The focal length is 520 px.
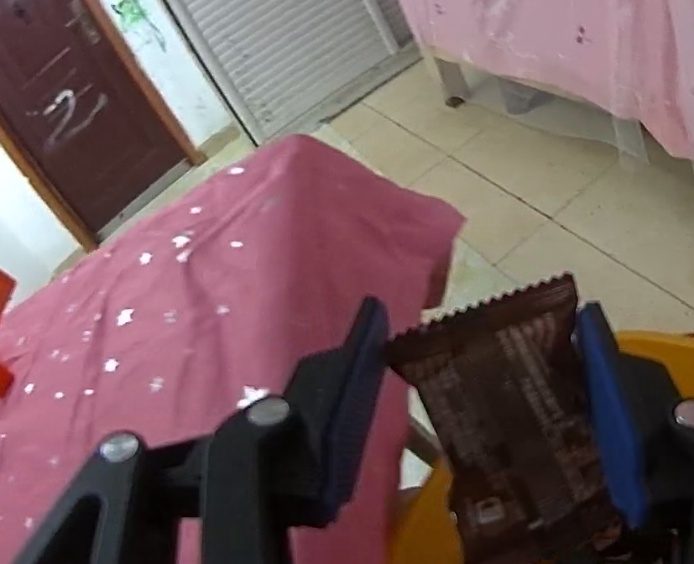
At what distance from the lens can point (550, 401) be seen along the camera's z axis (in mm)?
102

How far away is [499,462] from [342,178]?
0.268 meters

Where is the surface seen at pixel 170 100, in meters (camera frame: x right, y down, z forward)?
(-0.982, -0.902, 2.535)

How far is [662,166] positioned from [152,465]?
131.0cm

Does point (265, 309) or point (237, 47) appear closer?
point (265, 309)

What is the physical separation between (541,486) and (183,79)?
2772mm

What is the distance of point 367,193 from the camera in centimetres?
35.9

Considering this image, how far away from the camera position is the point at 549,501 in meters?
0.095

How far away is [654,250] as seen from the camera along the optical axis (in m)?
0.970

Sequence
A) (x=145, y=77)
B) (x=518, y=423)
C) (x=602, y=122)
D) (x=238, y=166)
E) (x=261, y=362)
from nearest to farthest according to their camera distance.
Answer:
(x=518, y=423), (x=261, y=362), (x=238, y=166), (x=602, y=122), (x=145, y=77)

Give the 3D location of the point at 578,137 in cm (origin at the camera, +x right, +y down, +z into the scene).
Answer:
(62.3, -38.9, 126.3)

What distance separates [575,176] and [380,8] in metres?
1.328

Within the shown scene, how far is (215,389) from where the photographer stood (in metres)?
0.217

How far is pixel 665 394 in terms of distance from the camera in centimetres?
7.7

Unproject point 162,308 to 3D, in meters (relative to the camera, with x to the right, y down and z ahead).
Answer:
(-0.107, 0.018, 0.284)

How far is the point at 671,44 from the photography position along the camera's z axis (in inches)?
27.61

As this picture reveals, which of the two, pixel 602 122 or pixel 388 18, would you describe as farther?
pixel 388 18

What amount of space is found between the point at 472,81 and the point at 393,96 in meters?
0.398

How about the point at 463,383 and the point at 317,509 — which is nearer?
the point at 317,509

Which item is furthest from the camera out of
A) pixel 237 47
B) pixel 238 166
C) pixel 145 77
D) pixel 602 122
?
pixel 145 77

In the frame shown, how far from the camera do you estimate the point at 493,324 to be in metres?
0.111

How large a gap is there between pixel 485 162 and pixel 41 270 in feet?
8.583

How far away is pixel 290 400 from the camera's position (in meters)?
0.091
